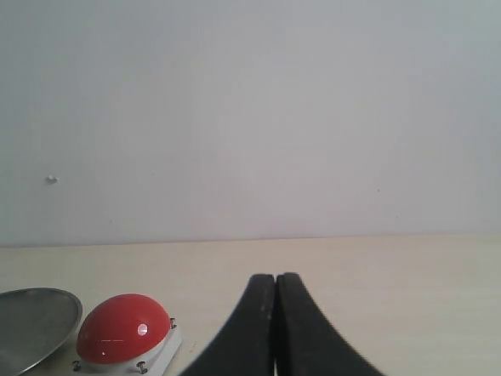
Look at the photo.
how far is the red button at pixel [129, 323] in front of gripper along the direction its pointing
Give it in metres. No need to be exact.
approximately 0.24 m

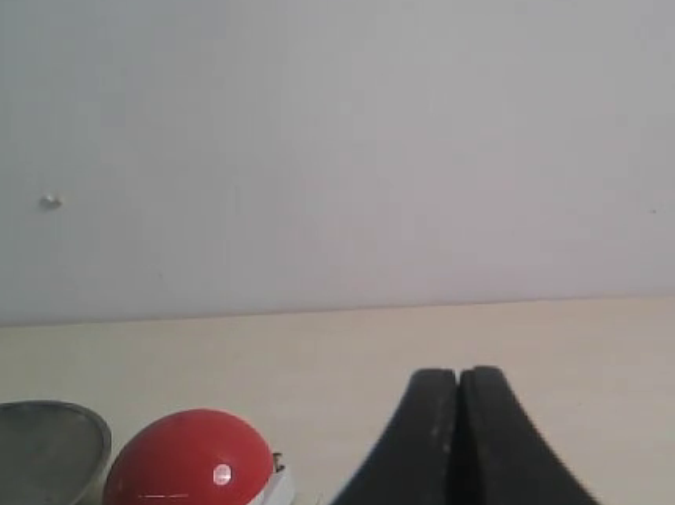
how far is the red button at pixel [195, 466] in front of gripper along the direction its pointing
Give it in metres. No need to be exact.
approximately 0.23 m

